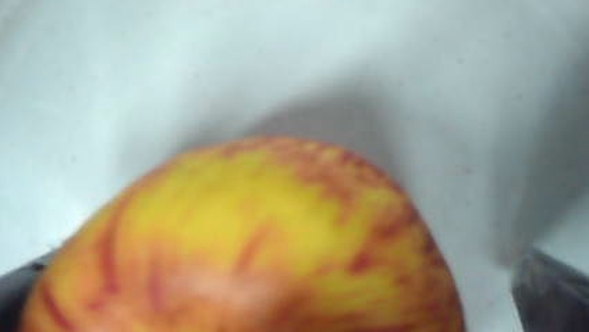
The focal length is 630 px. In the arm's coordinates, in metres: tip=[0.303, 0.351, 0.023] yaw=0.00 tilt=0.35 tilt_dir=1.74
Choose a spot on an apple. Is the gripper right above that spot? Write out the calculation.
Apple: at (262, 288)
Where the gripper would land: (298, 261)
Error right in the image ≈ -0.001 m
Error up in the image ≈ 0.010 m (as if seen from straight overhead; perspective puts the point's pixel below the landing spot)
Image right, in the arm's axes = (cos(yaw), sin(yaw)) = (cos(0.00), sin(0.00)) = (1.000, 0.000)
Image up, in the arm's axes = (-sin(yaw), cos(yaw)) = (0.000, 1.000)
Move = error right × image right + error up × image up = -0.001 × (1.000, 0.000) + 0.010 × (0.000, 1.000) = (-0.001, 0.010) m
Goal = tip + move = (0.303, 0.351) + (-0.001, 0.010) = (0.302, 0.361) m
Distance to move = √((-0.001)² + 0.010²) = 0.010 m
Lined up (within 0.02 m)? 0.010 < 0.02, so yes
